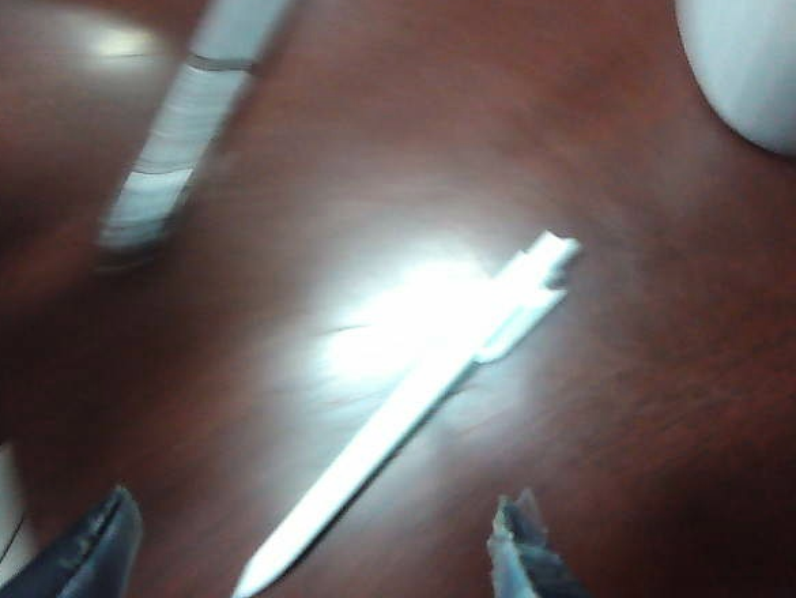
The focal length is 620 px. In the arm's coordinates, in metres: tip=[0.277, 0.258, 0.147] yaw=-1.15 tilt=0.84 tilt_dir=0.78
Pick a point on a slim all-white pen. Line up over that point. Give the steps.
Slim all-white pen: pixel (402, 414)
Spot straight below the gripper: (463, 463)
Gap right in the picture ≈ -0.019 m
Gap up in the picture ≈ 0.013 m
Picture right, in the arm's axes = (cos(yaw), sin(yaw)) = (cos(-1.15), sin(-1.15)) = (0.408, -0.913)
Picture up, in the arm's axes = (-sin(yaw), cos(yaw)) = (0.913, 0.408)
Move = gap right × picture right + gap up × picture up = -0.019 × (0.408, -0.913) + 0.013 × (0.913, 0.408) = (0.004, 0.023) m
Goal = tip + move = (0.277, 0.258) + (0.004, 0.023) = (0.281, 0.281) m
Length of the move = √(0.004² + 0.023²) = 0.023 m
Lined up to begin with (within 0.02 m)? 0.023 ≥ 0.02, so no
